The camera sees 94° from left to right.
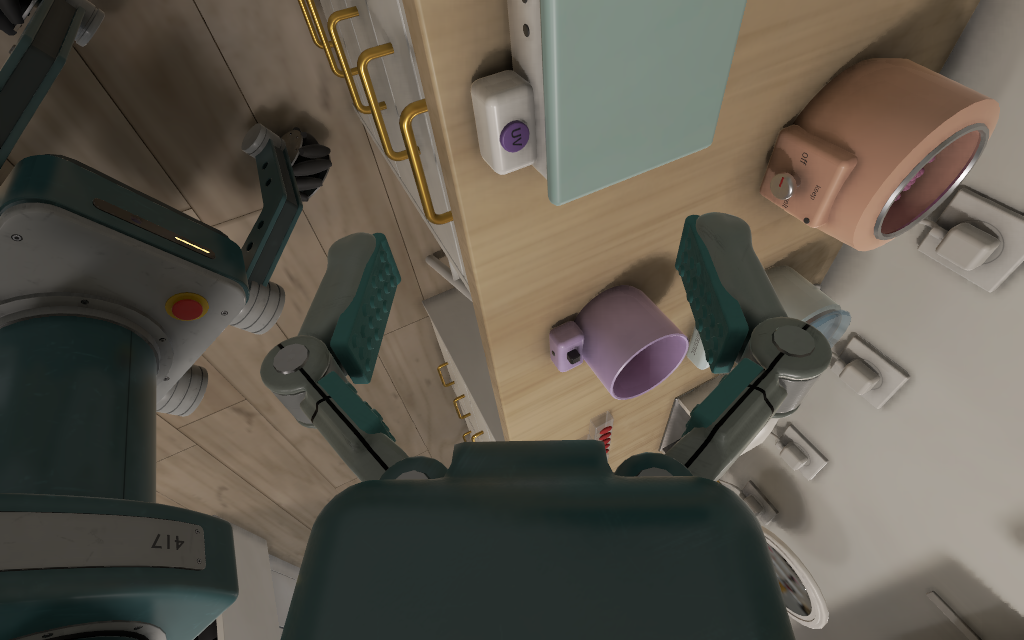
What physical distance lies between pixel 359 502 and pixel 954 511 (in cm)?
91.4

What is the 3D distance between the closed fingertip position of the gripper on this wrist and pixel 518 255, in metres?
0.27

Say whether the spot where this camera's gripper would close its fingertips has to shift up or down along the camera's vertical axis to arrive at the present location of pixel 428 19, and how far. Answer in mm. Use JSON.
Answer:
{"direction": "up", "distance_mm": 133}

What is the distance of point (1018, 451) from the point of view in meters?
0.56

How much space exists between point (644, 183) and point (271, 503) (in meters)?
1.90

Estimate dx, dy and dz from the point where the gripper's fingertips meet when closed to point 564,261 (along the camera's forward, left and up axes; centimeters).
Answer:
(29.8, -4.0, 3.2)

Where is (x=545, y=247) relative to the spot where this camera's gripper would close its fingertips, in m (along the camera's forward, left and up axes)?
(0.275, -0.022, 0.041)

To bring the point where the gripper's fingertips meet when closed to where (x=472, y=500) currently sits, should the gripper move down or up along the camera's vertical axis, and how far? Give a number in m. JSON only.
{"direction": "down", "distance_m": 0.040}

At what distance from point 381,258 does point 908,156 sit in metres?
0.43

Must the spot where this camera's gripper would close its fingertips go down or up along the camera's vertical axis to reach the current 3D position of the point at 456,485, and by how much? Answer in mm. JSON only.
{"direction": "down", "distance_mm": 39}

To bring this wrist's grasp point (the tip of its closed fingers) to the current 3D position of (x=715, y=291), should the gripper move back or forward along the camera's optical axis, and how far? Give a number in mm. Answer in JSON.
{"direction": "back", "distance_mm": 24}

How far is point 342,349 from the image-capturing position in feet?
0.31

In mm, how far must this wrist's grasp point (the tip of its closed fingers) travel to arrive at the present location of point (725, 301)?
47

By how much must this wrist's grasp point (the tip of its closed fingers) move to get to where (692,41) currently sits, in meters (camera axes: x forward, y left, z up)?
(0.129, -0.087, 0.125)

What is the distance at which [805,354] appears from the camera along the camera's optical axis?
8.2cm

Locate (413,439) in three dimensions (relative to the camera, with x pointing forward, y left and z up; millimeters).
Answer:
(1951, 398, -483)

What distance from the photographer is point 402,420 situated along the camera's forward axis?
182.8cm

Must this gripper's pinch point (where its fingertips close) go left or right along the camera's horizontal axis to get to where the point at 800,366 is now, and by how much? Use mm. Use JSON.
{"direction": "right", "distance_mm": 43}

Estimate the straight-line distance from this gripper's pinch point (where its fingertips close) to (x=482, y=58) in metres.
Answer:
0.20

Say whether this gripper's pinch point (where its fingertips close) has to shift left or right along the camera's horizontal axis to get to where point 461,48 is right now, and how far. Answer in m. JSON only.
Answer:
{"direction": "left", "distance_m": 0.032}
